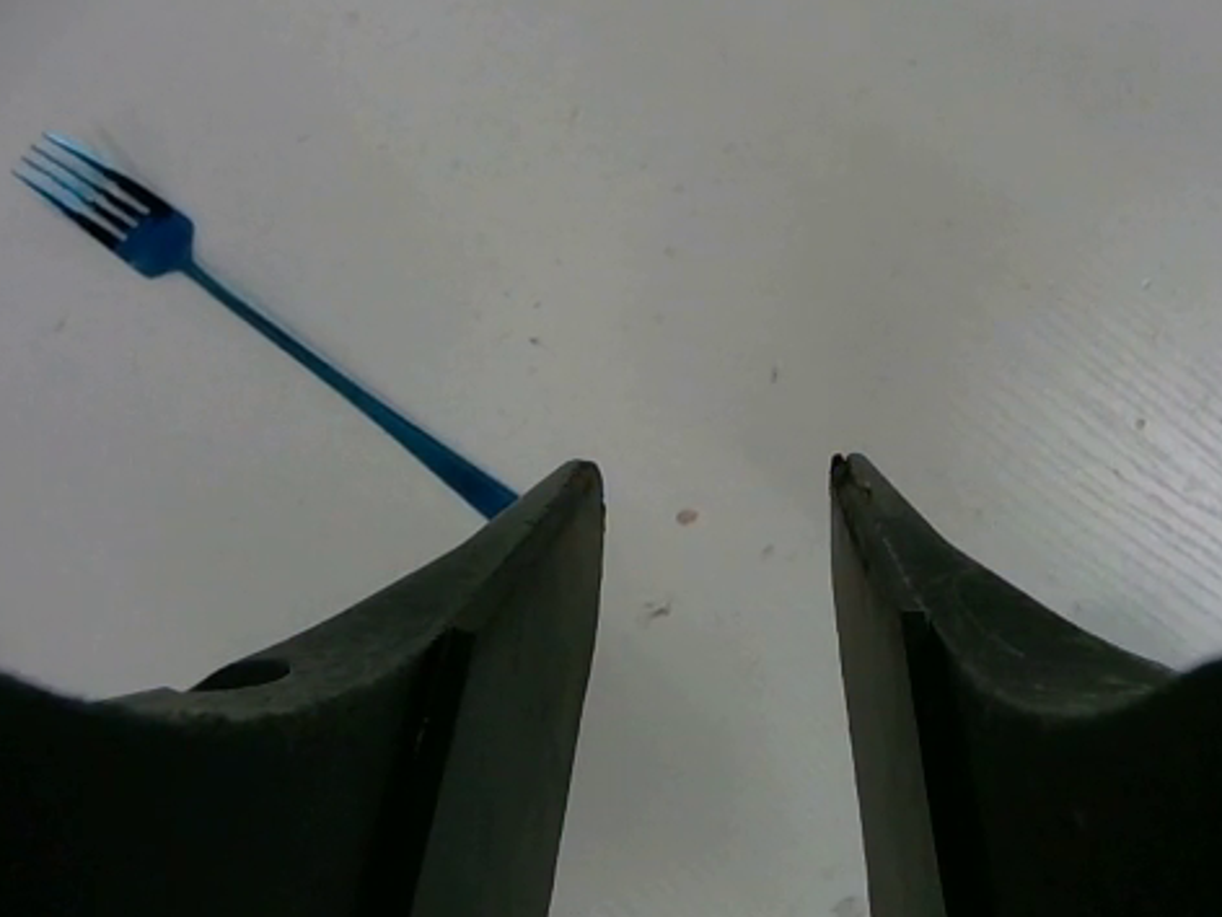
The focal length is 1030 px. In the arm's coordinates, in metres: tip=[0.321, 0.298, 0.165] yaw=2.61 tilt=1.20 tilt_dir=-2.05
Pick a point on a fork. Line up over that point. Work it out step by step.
Fork: at (104, 200)
Where the gripper would land: (804, 577)
Gap right in the image ≈ -0.224 m
Gap up in the image ≈ 0.124 m
Image right, in the arm's axes = (cos(yaw), sin(yaw)) = (cos(2.61), sin(2.61)) = (-0.862, 0.507)
Image up, in the arm's axes = (-sin(yaw), cos(yaw)) = (-0.507, -0.862)
Move = gap right × image right + gap up × image up = -0.224 × (-0.862, 0.507) + 0.124 × (-0.507, -0.862) = (0.130, -0.220) m
Goal = tip + move = (0.321, 0.298) + (0.130, -0.220) = (0.451, 0.078) m
Length of the move = √(0.130² + (-0.220)²) = 0.256 m
Already lined up (within 0.02 m)? 0.256 ≥ 0.02, so no
